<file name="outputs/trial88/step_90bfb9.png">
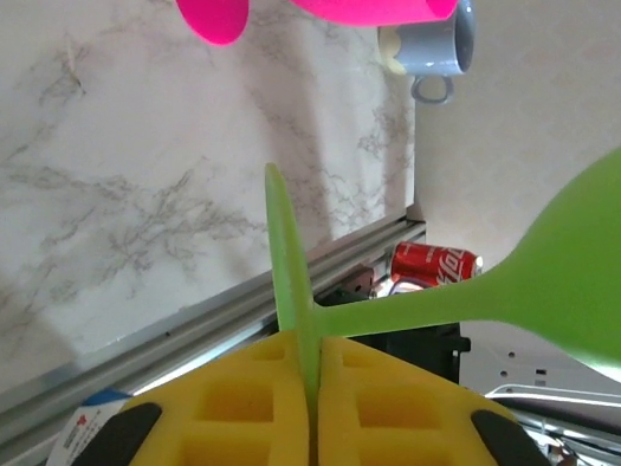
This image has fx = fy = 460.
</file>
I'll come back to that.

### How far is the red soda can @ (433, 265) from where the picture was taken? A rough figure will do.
61 centimetres.

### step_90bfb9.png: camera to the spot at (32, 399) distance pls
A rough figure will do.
26 centimetres.

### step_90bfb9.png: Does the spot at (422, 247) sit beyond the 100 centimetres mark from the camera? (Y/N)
N.

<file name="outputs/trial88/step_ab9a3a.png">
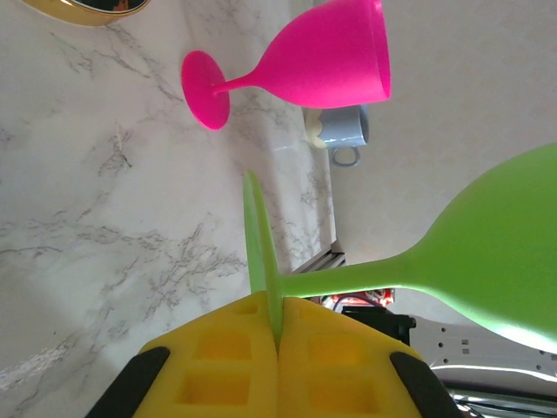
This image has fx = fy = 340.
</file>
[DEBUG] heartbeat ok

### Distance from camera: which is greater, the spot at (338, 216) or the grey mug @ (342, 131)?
The spot at (338, 216).

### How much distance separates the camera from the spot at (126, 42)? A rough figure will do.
25 centimetres.

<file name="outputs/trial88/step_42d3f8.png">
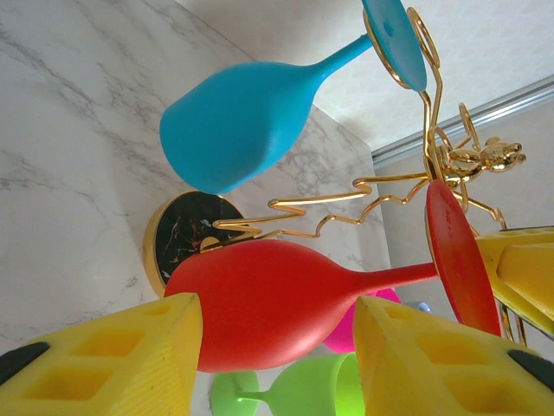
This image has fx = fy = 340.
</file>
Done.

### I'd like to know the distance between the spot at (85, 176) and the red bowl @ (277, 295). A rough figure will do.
26 centimetres.

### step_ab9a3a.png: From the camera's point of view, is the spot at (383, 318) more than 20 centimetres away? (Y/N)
Y.

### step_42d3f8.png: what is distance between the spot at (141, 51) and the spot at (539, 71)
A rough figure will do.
77 centimetres.

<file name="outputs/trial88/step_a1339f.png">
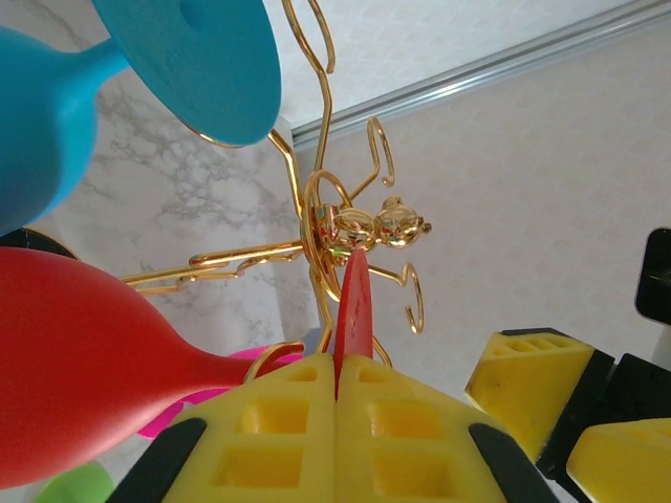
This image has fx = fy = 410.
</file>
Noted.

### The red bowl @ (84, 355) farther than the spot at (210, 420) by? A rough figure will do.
6 centimetres.

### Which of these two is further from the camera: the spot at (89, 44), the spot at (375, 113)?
The spot at (375, 113).

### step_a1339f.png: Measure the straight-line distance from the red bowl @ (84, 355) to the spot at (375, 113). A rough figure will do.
80 centimetres.

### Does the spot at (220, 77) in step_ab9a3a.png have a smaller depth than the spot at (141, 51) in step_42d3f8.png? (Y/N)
Y.

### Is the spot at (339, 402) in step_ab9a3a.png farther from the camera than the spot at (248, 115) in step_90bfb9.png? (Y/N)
N.

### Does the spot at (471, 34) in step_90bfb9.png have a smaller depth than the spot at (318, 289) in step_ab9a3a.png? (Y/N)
N.

